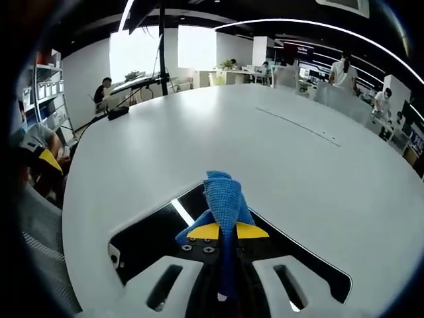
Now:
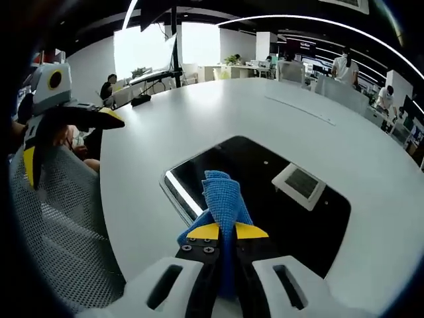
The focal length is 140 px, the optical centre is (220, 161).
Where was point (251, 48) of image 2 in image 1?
[248, 53]
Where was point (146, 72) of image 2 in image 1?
[138, 76]
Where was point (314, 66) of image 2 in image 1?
[311, 71]
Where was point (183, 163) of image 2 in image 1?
[131, 224]
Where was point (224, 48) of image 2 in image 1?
[221, 53]
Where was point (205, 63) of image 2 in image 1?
[201, 67]
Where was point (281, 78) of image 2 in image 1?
[276, 84]
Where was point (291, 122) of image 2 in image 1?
[289, 149]
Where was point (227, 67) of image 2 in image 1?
[222, 72]
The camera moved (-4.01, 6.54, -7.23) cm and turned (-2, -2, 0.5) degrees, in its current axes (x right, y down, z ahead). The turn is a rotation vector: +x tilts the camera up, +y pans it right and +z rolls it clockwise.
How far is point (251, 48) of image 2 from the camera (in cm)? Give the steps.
In image 1: (248, 53)
Lens distortion: too large to triangulate
Depth ≈ 445.8 cm
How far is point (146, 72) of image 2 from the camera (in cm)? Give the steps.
In image 1: (138, 76)
Lens distortion: too large to triangulate
Depth ≈ 188.7 cm
